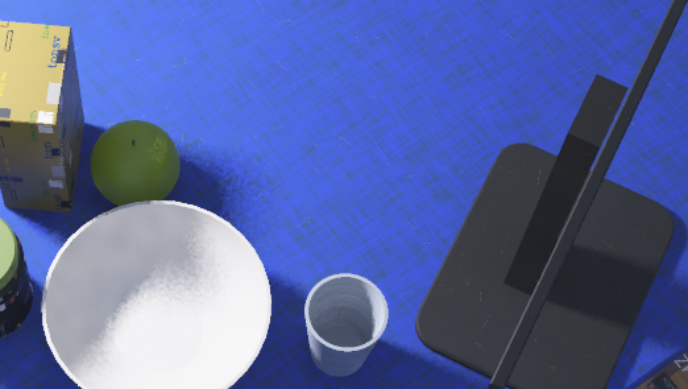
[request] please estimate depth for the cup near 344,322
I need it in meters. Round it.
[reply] 1.4
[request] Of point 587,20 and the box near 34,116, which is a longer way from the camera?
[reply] point 587,20
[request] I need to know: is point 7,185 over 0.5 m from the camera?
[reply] Yes
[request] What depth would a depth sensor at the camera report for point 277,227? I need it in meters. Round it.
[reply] 1.4
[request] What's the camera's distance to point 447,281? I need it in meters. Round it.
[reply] 1.4
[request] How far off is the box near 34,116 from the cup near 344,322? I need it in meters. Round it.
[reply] 0.3
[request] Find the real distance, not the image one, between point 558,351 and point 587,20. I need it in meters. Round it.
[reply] 0.3
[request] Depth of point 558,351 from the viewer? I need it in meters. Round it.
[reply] 1.4
